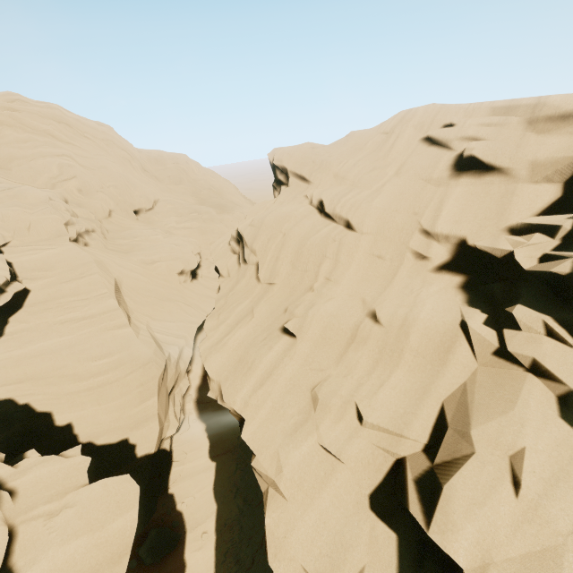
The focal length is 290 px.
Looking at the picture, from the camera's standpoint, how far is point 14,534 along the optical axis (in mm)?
5938

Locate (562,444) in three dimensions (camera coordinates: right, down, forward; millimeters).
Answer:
(3082, 1763, 3197)

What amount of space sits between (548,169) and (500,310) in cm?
304

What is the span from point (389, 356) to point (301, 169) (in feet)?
26.3

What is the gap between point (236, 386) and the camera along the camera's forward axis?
6.10m

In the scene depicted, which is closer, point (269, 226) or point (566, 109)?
point (566, 109)

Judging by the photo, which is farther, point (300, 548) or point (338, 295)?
point (338, 295)

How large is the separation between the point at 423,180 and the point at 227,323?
21.3ft

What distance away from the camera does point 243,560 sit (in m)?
14.2

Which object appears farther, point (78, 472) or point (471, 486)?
point (78, 472)

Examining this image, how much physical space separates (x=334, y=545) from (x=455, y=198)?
277 inches

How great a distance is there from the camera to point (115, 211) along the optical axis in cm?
2891

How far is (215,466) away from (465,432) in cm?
1904

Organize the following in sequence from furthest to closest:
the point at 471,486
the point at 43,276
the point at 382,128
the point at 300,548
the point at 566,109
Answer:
1. the point at 43,276
2. the point at 382,128
3. the point at 566,109
4. the point at 300,548
5. the point at 471,486

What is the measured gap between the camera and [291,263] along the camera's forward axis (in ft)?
26.8

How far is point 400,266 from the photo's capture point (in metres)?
6.86

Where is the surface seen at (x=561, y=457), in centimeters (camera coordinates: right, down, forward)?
(299, 186, 311)

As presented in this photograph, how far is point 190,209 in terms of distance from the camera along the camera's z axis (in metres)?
36.0

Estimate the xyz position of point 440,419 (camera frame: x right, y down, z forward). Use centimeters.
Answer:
(227, 196, 421)

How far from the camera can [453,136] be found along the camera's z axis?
740 cm

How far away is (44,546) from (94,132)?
38.0 metres

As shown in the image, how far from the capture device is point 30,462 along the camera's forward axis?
281 inches

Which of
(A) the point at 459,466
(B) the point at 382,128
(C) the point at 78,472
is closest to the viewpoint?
(A) the point at 459,466
